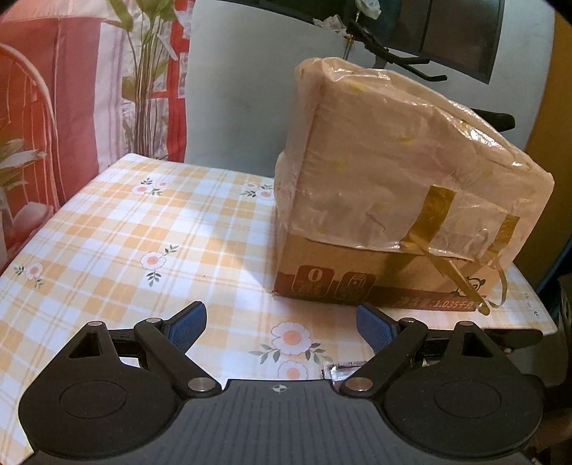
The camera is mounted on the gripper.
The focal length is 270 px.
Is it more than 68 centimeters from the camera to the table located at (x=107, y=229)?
no
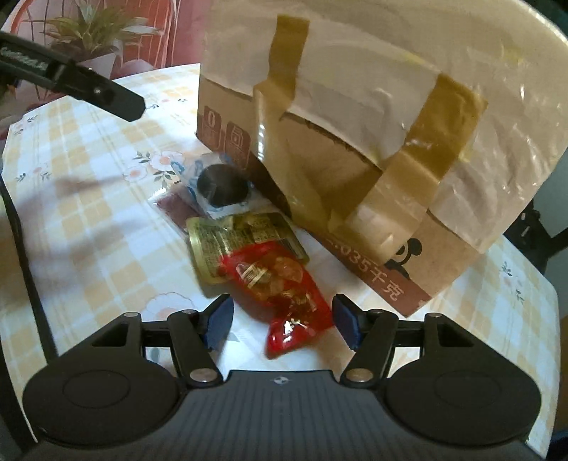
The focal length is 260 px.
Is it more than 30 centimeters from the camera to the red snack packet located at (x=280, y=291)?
no
